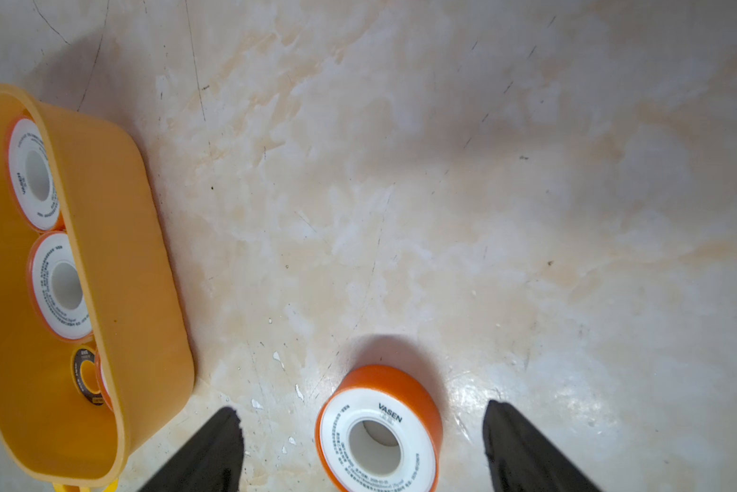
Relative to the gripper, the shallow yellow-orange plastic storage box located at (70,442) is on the left.
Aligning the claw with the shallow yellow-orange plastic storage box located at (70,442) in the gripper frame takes 23.2 cm to the left and 15.5 cm down.
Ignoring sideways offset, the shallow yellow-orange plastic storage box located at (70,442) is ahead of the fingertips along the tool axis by 9.3 cm.
